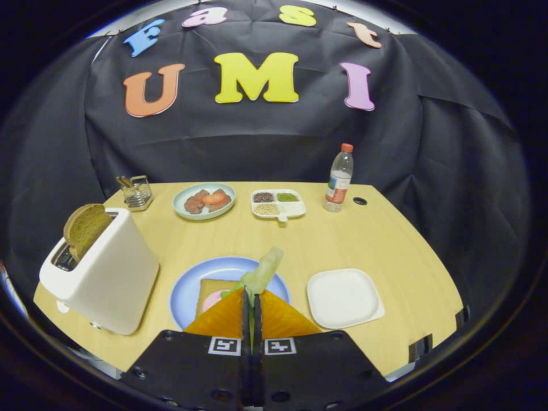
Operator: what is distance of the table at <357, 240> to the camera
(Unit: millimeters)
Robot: About 454 mm
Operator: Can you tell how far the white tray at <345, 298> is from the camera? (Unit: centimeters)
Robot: About 28.4 cm
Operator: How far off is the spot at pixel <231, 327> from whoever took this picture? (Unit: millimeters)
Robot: About 77 mm
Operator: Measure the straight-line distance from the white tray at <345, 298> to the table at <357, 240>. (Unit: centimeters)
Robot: About 21.2 cm
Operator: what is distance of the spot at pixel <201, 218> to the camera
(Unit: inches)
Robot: About 18.7 in
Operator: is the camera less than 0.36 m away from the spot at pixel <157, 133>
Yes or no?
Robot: No
